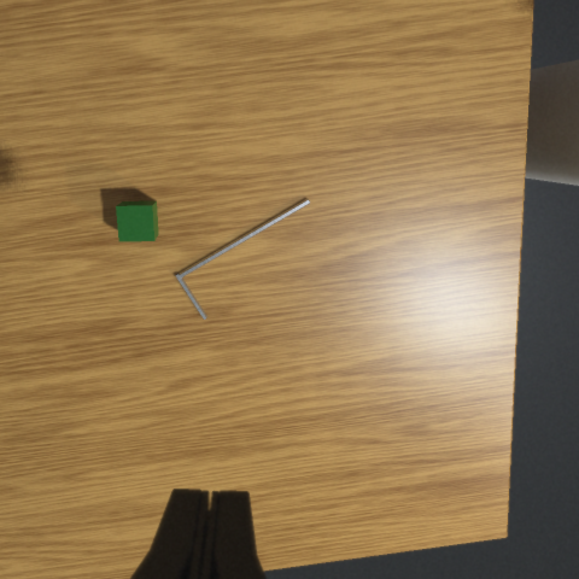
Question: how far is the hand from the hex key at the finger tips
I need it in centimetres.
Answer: Roughly 17.1cm.

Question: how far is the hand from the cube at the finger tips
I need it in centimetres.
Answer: Roughly 16.4cm.

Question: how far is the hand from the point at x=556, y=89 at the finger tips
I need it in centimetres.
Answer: Roughly 37.1cm.

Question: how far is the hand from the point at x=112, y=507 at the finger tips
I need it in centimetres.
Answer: Roughly 23.7cm.

